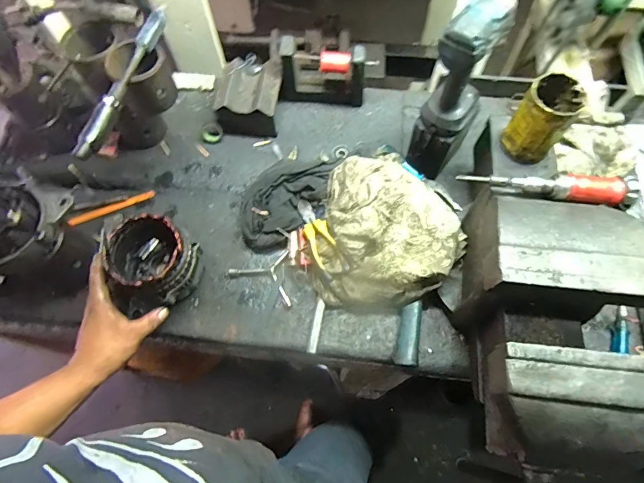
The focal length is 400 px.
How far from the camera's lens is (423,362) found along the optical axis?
658 millimetres

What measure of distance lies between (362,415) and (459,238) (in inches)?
38.01

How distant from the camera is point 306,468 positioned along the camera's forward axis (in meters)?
0.633

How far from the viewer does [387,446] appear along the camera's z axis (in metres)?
1.369

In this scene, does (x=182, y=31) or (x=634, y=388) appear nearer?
(x=634, y=388)

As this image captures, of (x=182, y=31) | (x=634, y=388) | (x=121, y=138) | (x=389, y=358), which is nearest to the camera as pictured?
(x=634, y=388)

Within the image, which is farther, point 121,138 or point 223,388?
point 223,388

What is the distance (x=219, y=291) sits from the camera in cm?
72.4

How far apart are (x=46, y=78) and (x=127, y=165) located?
0.227 m

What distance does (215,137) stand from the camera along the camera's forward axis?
2.725 feet

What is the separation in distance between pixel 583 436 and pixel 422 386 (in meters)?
1.045

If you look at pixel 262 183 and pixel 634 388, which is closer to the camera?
pixel 634 388

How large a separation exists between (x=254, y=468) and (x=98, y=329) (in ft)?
0.992

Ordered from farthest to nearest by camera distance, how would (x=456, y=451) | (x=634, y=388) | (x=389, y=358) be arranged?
(x=456, y=451) → (x=389, y=358) → (x=634, y=388)

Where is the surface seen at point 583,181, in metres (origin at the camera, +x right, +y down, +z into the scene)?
(0.348, -0.079, 0.528)

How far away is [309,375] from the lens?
4.628 ft

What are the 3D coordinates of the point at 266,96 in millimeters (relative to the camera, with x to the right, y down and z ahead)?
(-107, -281, 769)

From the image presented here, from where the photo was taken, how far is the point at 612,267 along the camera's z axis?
1.415 ft

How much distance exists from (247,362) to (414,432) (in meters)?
0.622

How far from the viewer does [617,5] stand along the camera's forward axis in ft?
2.771

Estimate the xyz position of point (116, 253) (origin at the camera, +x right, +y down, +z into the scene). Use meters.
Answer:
(-0.338, 0.021, 0.653)

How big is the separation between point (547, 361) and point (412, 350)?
26.1cm

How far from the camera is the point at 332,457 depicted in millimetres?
685
